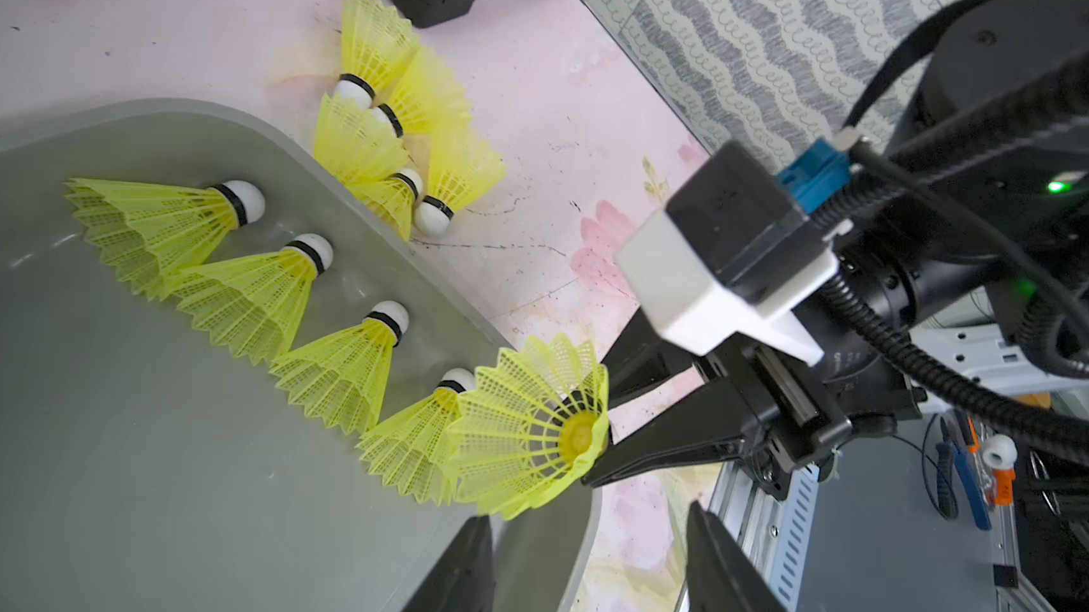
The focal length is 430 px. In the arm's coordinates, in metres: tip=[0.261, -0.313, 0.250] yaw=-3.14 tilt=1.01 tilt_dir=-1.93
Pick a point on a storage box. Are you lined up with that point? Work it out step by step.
Storage box: pixel (154, 487)
Spot straight below the gripper: (412, 526)
Error right in the picture ≈ -0.131 m
Error up in the picture ≈ 0.017 m
Picture right, in the arm's axes = (cos(yaw), sin(yaw)) = (cos(-3.14), sin(-3.14)) = (-1.000, -0.002)
Picture up, in the arm's axes = (-sin(yaw), cos(yaw)) = (0.002, -1.000)
Move = error right × picture right + error up × picture up = -0.131 × (-1.000, -0.002) + 0.017 × (0.002, -1.000) = (0.131, -0.017) m
Target = tip + move = (0.261, -0.313) + (0.131, -0.017) = (0.392, -0.330) m
Distance to move = √(0.131² + (-0.017)²) = 0.132 m
Lined up (within 0.02 m)? 0.132 ≥ 0.02, so no
